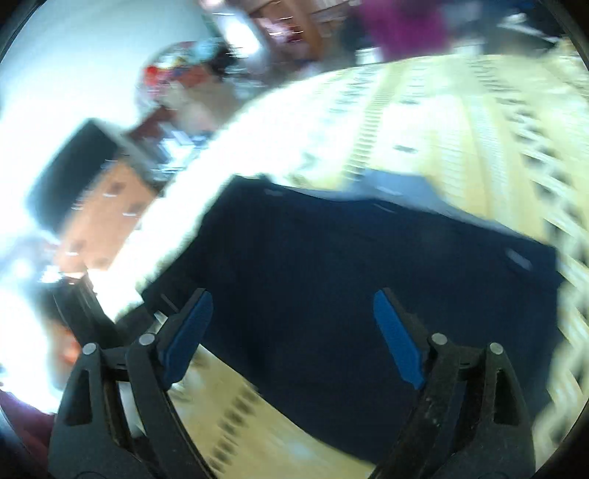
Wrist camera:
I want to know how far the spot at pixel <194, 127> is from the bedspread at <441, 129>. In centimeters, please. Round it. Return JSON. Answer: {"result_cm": 168}
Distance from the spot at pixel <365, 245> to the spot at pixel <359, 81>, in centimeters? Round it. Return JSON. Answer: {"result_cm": 78}
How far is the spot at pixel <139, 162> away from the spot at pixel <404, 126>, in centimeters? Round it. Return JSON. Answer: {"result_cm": 171}
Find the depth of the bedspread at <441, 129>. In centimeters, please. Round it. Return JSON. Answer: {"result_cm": 37}
